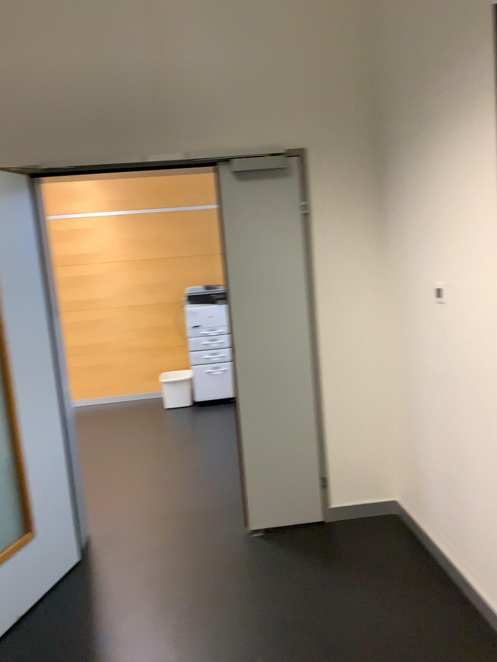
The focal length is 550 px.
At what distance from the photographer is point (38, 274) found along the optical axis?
280 centimetres

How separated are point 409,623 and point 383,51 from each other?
2482 mm

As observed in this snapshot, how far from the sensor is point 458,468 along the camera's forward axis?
217cm

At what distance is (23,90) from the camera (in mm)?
2672

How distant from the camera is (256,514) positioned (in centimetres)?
303

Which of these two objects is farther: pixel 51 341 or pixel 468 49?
pixel 51 341

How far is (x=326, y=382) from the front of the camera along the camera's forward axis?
302cm

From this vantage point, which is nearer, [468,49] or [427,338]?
[468,49]

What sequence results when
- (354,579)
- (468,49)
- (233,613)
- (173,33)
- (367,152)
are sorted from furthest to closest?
(367,152) → (173,33) → (354,579) → (233,613) → (468,49)

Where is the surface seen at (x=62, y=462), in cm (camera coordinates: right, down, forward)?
(-98, 74, 293)

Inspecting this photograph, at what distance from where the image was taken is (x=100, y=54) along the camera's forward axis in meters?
2.69

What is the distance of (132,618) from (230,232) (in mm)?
1860

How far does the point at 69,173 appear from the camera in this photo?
274 centimetres

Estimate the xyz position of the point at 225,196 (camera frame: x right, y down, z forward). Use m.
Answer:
(-0.11, -0.66, 2.84)

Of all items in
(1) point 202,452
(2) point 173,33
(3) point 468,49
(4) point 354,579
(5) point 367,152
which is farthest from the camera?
(1) point 202,452

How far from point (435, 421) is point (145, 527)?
1.79 m

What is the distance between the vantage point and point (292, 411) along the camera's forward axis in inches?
119

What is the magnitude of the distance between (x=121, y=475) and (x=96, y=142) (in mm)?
2377

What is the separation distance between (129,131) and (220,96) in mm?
493

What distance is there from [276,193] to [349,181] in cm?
40

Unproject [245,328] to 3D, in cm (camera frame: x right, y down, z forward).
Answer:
(-1, 3, 293)

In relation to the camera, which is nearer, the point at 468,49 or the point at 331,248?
the point at 468,49

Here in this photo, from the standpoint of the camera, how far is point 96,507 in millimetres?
3504
